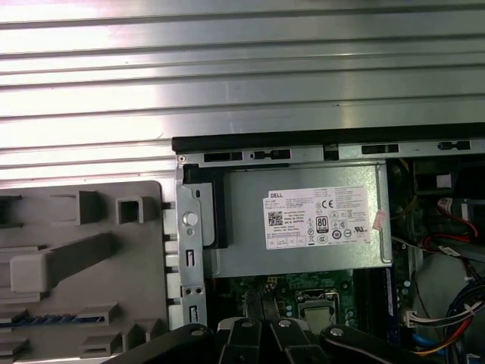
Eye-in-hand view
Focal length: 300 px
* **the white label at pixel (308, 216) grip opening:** 1.7 inches.
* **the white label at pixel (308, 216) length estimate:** 3.0 inches.
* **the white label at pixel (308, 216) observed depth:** 8.6 inches.
